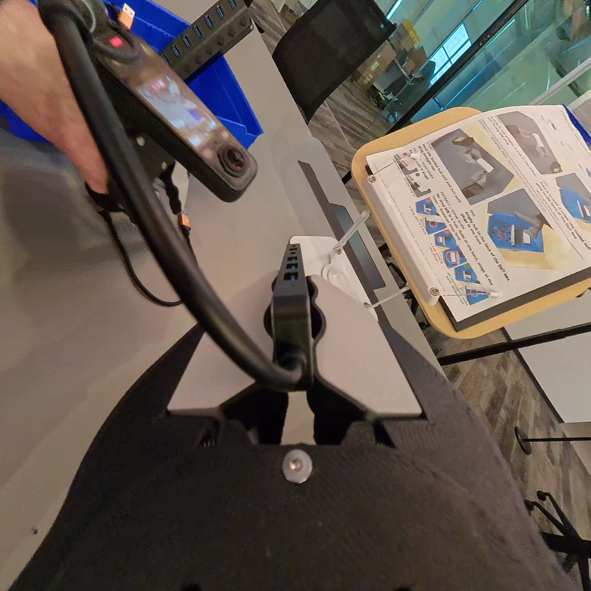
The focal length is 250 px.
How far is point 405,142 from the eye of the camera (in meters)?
0.403

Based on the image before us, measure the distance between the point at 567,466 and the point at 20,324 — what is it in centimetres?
488.4

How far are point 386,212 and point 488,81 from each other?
19.636 ft

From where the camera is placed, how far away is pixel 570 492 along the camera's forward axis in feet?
8.775

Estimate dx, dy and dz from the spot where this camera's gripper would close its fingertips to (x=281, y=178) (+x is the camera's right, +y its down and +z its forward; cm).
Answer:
(-3.2, -25.8, 42.2)

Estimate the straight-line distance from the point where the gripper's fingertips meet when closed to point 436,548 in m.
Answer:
0.117

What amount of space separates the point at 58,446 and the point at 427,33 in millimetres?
7173

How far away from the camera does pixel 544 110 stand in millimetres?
445

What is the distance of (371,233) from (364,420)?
2578mm

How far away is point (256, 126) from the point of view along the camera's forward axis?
39.1 cm

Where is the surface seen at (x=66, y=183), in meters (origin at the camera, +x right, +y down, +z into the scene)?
(-0.258, -0.126, 0.279)

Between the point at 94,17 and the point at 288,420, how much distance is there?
0.372 m

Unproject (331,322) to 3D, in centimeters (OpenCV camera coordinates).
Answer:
(1.3, 1.0, 9.2)

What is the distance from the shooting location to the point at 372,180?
377 mm

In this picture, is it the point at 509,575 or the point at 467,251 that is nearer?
the point at 509,575

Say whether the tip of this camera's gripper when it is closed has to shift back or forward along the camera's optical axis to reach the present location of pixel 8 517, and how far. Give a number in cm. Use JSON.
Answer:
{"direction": "forward", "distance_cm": 2.3}

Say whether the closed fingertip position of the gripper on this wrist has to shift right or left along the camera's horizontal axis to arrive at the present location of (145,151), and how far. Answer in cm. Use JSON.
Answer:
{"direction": "left", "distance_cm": 11.9}

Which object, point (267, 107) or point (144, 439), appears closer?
point (144, 439)

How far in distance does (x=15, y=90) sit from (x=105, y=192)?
0.075 metres

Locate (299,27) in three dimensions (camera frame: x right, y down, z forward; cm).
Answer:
(1.8, -123.3, 114.1)

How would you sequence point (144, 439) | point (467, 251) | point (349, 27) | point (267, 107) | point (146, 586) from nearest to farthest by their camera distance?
point (146, 586)
point (144, 439)
point (467, 251)
point (267, 107)
point (349, 27)

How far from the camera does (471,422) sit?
6.1cm

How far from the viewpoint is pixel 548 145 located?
403 millimetres

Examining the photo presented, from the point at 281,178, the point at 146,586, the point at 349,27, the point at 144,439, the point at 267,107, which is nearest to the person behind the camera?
the point at 146,586

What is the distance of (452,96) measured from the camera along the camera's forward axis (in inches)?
178.59

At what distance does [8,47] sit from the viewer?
0.144 meters

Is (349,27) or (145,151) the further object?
(349,27)
